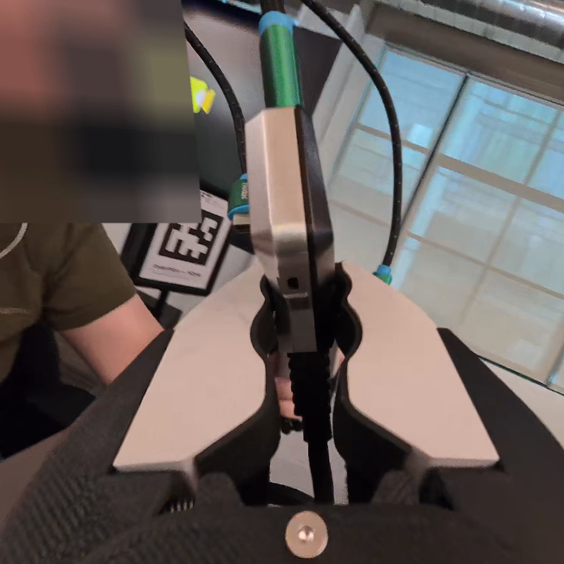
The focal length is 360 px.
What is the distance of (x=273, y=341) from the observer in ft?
0.364

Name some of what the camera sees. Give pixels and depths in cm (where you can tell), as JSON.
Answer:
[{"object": "switch", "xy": [282, 192], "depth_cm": 7.9}, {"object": "green plug", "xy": [241, 192]}]

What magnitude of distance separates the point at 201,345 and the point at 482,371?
6.7 centimetres

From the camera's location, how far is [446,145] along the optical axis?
283.7 cm

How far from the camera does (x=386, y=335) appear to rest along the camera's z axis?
89 millimetres

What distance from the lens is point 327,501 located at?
0.394 feet

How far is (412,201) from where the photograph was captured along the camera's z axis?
114.26 inches

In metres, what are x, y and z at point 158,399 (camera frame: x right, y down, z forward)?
(-0.025, 0.025, 0.077)

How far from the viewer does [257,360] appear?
85 millimetres

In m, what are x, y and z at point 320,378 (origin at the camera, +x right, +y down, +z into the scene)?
(0.013, 0.031, 0.111)

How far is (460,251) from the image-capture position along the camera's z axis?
2810 millimetres

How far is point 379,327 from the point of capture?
92mm
